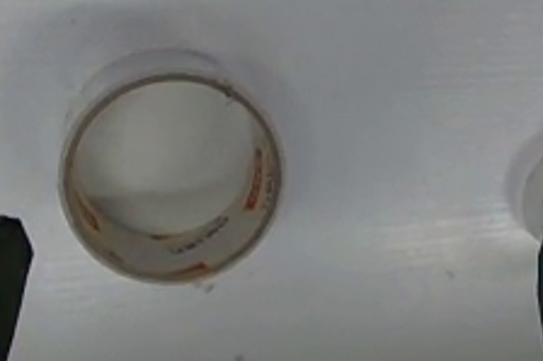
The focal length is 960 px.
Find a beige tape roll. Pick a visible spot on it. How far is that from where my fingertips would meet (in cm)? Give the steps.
Where the fingertips would meet: at (276, 243), depth ≈ 14.9 cm
Beige tape roll: at (183, 250), depth ≈ 39.2 cm
Forward = object depth - fingertip depth = 39.2 - 14.9 = 24.3 cm
Right of the fingertips ≈ -4.8 cm
Down from the fingertips ≈ 3.0 cm
Total distance = sqrt(forward^2 + right^2 + down^2) = sqrt(24.3^2 + (-4.8)^2 + 3.0^2) = 25.0 cm
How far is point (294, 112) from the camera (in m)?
0.409
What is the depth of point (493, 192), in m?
0.440
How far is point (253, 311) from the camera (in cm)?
42.8
